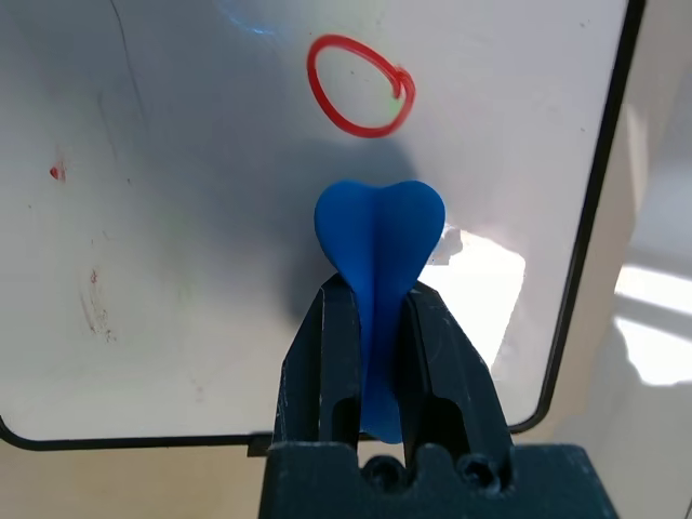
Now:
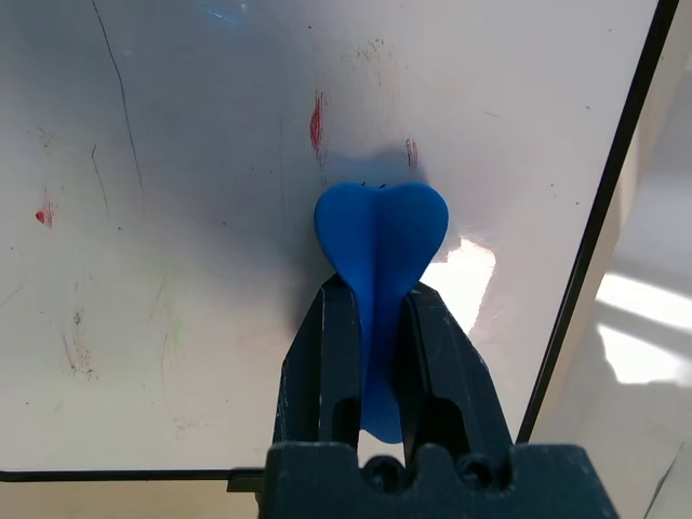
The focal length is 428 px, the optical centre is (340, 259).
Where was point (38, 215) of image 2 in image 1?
[52, 171]
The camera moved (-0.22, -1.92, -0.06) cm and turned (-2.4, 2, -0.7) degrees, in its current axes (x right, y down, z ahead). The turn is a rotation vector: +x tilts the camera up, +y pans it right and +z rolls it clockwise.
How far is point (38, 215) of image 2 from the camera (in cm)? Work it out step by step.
Same point in image 1: (52, 171)
Lens distortion: small
Corrected for the turn = (52, 171) rotated by (2.4, -2, 0.7) degrees = (28, 146)
Shift in y = 146 - 215 = -69 px
Pixels from centre = 146 - 259 = -113 px
Depth = (focal length * move down - pixels from centre * move ahead) / shift = (428 * (-1.92) - (-113) * (-0.06)) / (-69) = (-821.76 - 6.78) / (-69) = -828.54 / (-69) = 12.0 cm
